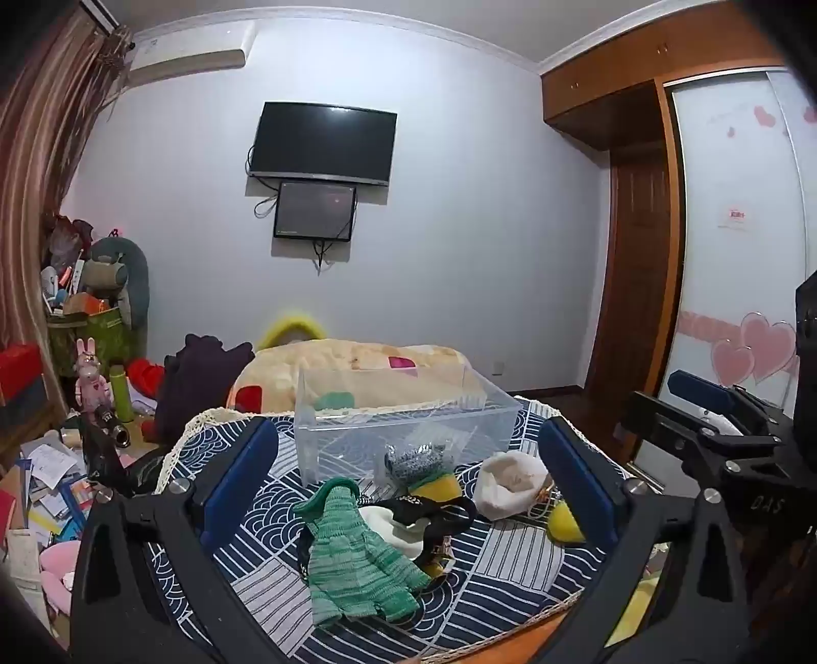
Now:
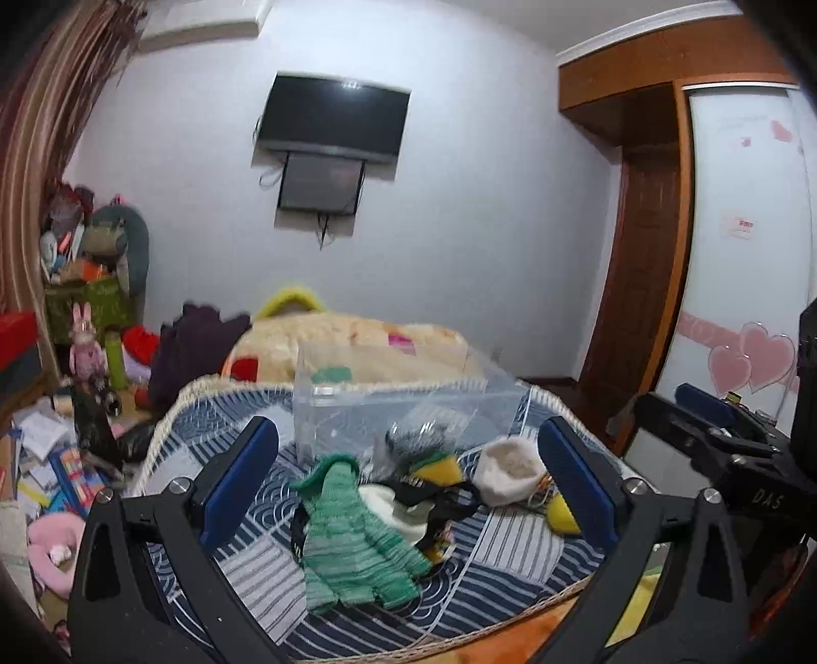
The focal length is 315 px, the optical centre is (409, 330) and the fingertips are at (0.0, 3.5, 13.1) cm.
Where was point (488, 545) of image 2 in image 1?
[489, 558]
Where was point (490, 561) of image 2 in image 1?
[492, 573]
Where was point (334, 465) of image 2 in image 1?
[335, 487]
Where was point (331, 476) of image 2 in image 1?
[332, 498]
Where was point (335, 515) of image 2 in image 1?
[337, 534]
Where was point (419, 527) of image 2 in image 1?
[418, 544]
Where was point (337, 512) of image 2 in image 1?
[338, 532]
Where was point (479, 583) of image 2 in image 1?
[482, 594]
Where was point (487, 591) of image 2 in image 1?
[490, 602]
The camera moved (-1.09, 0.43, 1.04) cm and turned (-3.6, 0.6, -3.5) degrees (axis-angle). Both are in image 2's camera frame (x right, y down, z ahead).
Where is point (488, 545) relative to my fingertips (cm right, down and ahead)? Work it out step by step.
Match in image 1: (489, 558)
Lens distortion: noticeable, but triangulation still works here
Corrected for the turn = (489, 558) rotated by (3.6, -0.6, 3.5) degrees = (469, 533)
Parallax in x = 469 − 488 = -19 px
Pixels from centre = 469 − 409 = 60 px
Depth = (focal length × move right − pixels from centre × move ahead) / parallax = (315 × (-1.09) − 60 × 1.04) / (-19) = (-343.35 − 62.4) / (-19) = -405.75 / (-19) = 21.4 cm
Right of the camera ≈ 6.7 cm
Down from the camera ≈ 18.2 cm
Offset = (right, down, depth) − fingertips = (6.7, 18.2, 21.4) − (0.0, 3.5, 13.1) = (6.7, 14.7, 8.3) cm
Between the fingers? no
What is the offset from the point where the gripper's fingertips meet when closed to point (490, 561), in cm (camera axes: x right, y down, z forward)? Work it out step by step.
Match in image 1: (492, 573)
Lens distortion: too large to triangulate
Estimated depth ≈ 19.2 cm
Right of the camera ≈ 6.4 cm
Down from the camera ≈ 18.2 cm
Offset = (right, down, depth) − fingertips = (6.4, 18.2, 19.2) − (0.0, 3.5, 13.1) = (6.4, 14.7, 6.1) cm
Between the fingers? no
